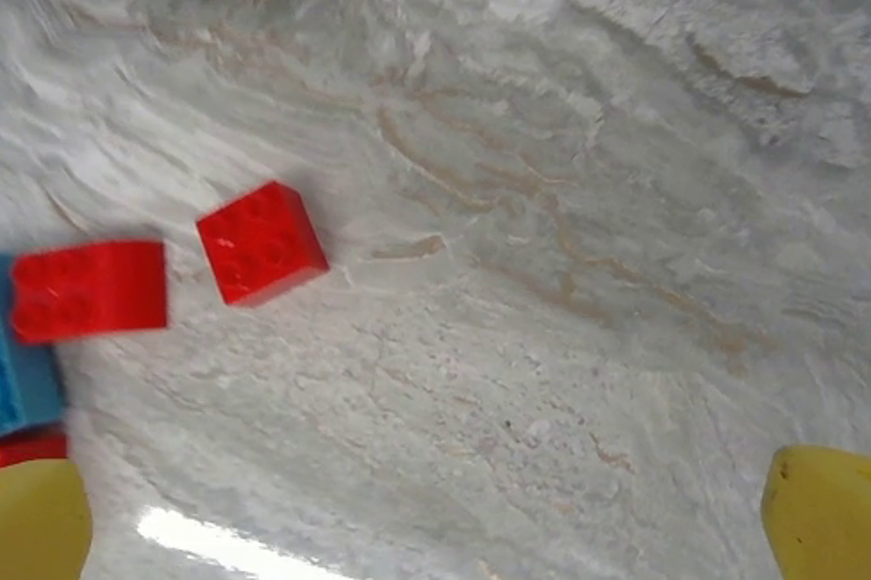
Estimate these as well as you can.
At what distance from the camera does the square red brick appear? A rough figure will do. 223 mm.
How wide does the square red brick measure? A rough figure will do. 36 mm.
